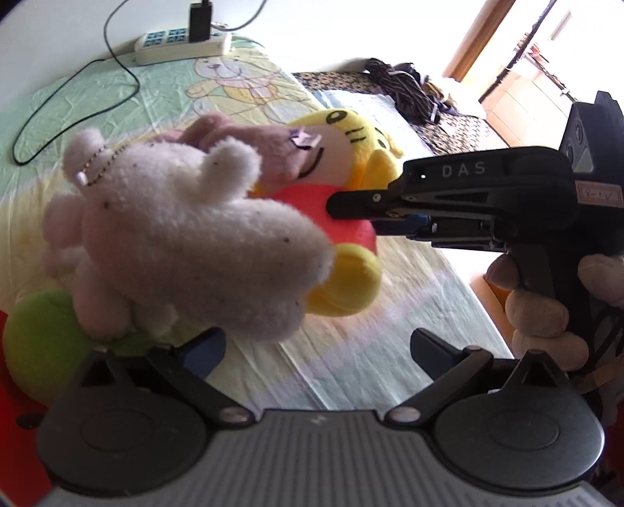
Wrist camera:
Depth reading at the spot at <177, 387>? Use cm. Roughly is fine. 7
Estimate the distance between the camera and the spot at <280, 86>. Use cm. Roughly is fine. 38
which one closer to camera, the spot at <353, 371> or the spot at <348, 435>? spot at <348, 435>
Could you work out the distance between the spot at <177, 387> and the spot at <521, 60>? Use cm. Roughly is fine. 175
What's the range from the camera to the spot at <199, 32>? Use cm. Roughly is fine. 32
Give me the range from the camera to the spot at <150, 131>. Use cm. Roughly is fine. 27
Estimate depth: the spot at <521, 60>. Use cm. Roughly is fine. 96
